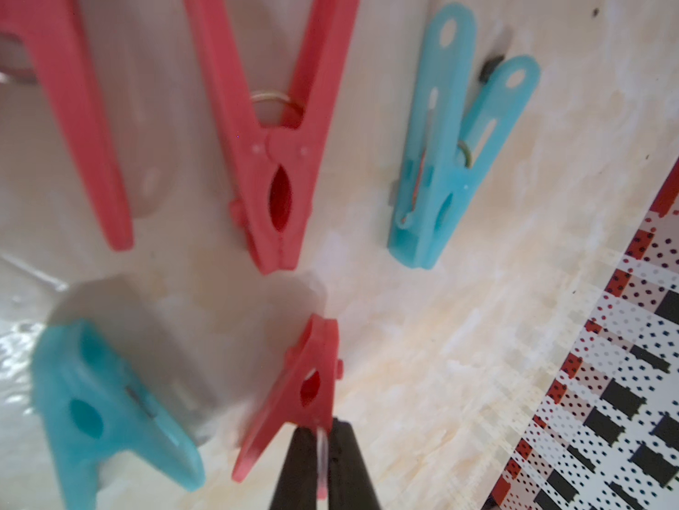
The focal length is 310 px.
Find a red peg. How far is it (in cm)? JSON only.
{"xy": [299, 402], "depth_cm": 8.7}
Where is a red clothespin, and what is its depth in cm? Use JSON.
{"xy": [274, 156], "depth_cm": 5.7}
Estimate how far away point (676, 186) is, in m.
0.212
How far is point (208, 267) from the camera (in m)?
0.072
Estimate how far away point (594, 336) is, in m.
0.265
